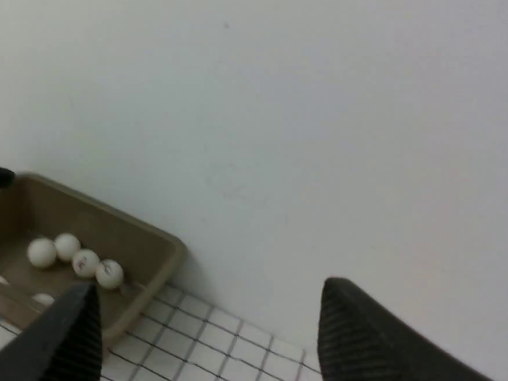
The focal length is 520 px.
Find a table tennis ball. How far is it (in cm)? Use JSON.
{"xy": [86, 260], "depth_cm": 74.4}
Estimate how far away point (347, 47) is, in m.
0.51
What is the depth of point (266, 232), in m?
0.66
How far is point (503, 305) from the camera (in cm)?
58.9
